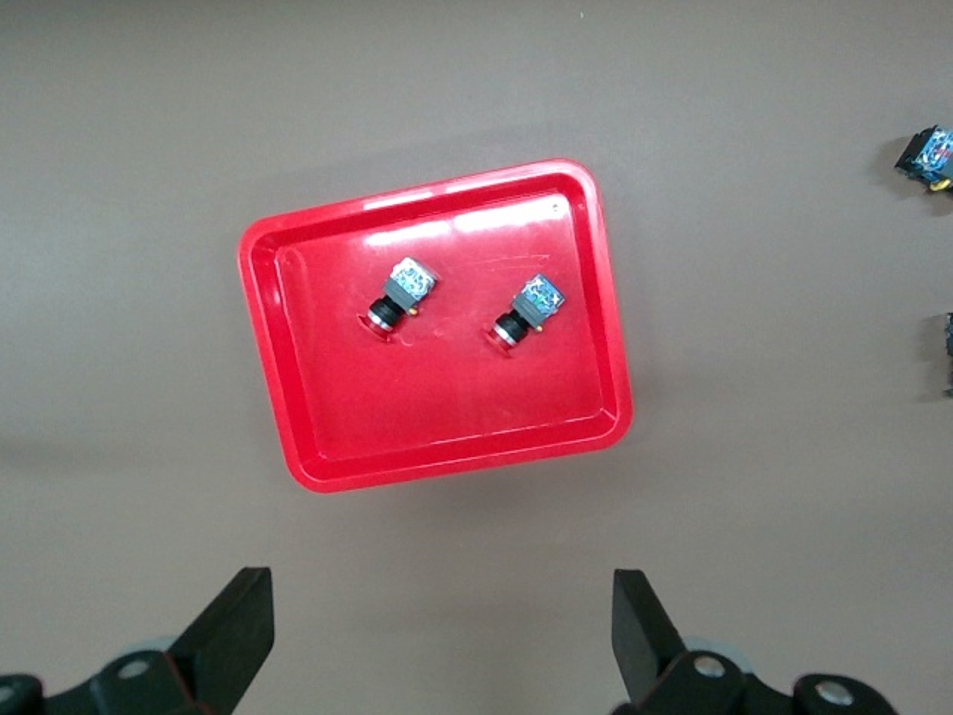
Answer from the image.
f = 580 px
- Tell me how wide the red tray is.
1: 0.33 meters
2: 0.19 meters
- 1
